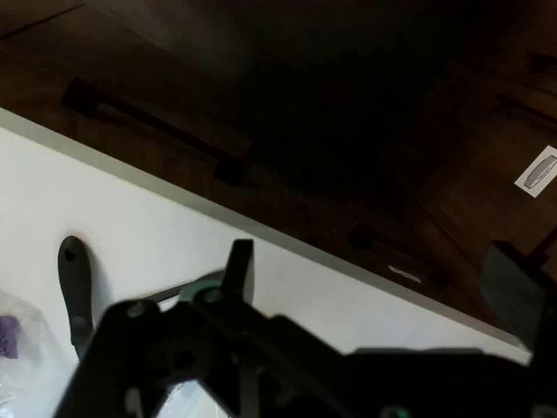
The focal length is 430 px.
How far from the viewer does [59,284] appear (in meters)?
0.446

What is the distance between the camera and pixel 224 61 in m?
1.197

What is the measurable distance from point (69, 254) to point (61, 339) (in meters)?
0.124

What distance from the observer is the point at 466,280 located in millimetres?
801

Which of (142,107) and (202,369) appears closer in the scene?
(202,369)

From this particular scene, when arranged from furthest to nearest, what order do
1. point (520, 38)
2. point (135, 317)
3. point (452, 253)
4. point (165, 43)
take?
point (165, 43)
point (520, 38)
point (452, 253)
point (135, 317)

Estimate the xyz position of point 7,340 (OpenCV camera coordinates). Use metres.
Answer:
(-0.286, 0.139, 0.455)

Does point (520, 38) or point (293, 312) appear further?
point (520, 38)

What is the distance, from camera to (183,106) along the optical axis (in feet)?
2.182

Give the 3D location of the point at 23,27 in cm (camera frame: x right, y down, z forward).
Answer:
(-34.6, -24.6, 58.8)

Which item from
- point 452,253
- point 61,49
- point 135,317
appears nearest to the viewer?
point 135,317

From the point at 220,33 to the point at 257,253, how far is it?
87.2 cm

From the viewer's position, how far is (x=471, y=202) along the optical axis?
957 millimetres

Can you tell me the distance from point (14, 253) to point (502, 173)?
0.896 meters

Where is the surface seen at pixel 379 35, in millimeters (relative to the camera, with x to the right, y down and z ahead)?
(297, -508, 1245)

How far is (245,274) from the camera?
0.130m

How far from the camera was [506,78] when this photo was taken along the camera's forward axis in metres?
1.011

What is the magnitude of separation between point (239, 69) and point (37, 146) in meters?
0.915

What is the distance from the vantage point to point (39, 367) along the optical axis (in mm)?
498

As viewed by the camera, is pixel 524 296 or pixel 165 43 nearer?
pixel 524 296

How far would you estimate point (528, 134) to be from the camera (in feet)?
2.918

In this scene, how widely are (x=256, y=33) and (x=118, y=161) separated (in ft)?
2.886

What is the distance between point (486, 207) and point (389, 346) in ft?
1.552
